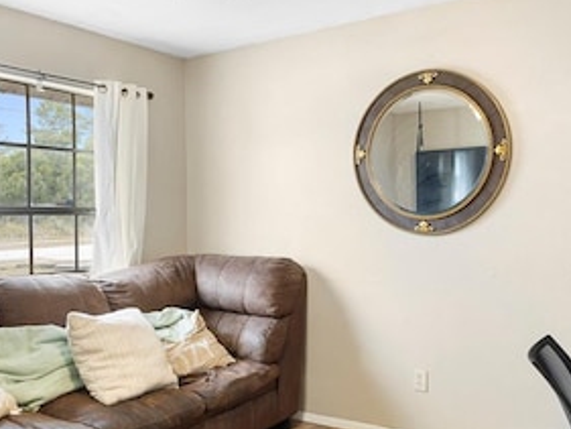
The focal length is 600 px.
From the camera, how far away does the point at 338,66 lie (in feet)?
11.9

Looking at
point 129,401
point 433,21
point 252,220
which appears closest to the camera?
point 129,401

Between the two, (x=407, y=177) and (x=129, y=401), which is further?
(x=407, y=177)

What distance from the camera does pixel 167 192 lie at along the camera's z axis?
4.27m

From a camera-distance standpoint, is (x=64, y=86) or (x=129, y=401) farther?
(x=64, y=86)

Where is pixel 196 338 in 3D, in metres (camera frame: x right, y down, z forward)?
(-0.49, 0.70, 3.39)

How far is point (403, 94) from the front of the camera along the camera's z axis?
11.0ft

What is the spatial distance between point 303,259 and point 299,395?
0.85 metres

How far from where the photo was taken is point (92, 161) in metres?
3.83

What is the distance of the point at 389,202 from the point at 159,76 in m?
1.88

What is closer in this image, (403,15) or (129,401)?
(129,401)

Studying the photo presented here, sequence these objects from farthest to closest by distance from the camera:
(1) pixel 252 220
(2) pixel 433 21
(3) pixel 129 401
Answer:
(1) pixel 252 220 → (2) pixel 433 21 → (3) pixel 129 401

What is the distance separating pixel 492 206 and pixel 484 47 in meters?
0.83

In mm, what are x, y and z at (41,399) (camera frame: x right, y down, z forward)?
(-1042, 797, 2634)

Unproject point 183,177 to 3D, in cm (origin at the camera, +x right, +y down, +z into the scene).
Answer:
(-72, -26, 439)

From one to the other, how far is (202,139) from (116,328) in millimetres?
1789

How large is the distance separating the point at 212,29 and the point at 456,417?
2.66 metres

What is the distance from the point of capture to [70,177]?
3.73 m

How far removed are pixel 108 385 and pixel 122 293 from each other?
825 millimetres

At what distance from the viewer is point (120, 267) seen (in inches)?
150

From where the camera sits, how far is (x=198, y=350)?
3.30 metres

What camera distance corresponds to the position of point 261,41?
3960mm

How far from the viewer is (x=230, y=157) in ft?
13.6
